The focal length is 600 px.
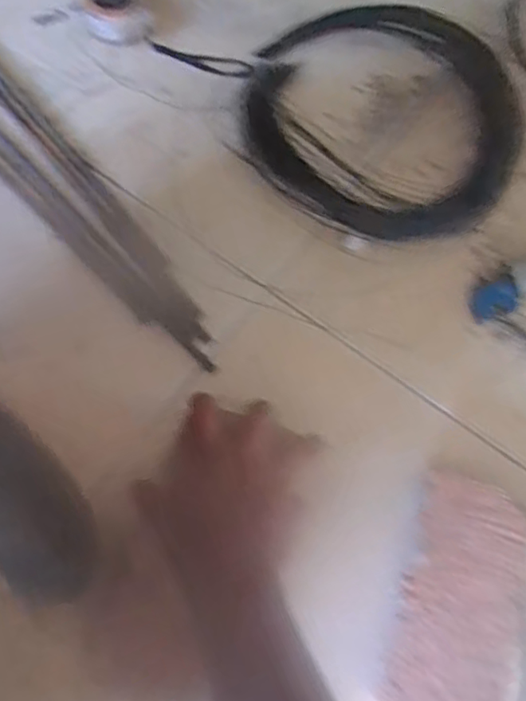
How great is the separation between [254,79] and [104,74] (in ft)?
0.545

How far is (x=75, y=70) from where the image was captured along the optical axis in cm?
65.3

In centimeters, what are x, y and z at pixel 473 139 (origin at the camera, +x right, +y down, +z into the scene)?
(22.4, -22.5, 63.8)

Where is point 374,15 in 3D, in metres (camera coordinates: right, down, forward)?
(0.123, -0.368, 0.654)

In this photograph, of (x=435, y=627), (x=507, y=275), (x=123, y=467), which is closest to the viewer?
(x=435, y=627)

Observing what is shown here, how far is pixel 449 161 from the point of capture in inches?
24.72

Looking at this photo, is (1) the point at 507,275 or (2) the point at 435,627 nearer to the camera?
(2) the point at 435,627

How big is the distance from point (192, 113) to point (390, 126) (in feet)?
0.700

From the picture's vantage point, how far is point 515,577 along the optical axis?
0.462 metres

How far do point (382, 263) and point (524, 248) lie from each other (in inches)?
5.61

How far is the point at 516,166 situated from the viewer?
2.045 ft

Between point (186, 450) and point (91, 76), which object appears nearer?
point (186, 450)

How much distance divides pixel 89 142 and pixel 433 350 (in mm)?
417

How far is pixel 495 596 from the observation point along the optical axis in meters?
0.454

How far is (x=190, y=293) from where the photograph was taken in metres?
0.575

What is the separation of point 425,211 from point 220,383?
265 millimetres

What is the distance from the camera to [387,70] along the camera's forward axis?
0.657 metres

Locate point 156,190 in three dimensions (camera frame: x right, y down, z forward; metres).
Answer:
(-0.110, -0.165, 0.614)

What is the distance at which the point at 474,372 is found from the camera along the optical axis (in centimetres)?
56.1

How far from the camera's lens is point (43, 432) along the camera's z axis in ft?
1.747

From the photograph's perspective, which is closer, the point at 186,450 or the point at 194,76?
the point at 186,450

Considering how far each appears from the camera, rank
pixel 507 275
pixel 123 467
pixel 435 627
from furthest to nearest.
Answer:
pixel 507 275
pixel 123 467
pixel 435 627

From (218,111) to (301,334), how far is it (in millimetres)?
264
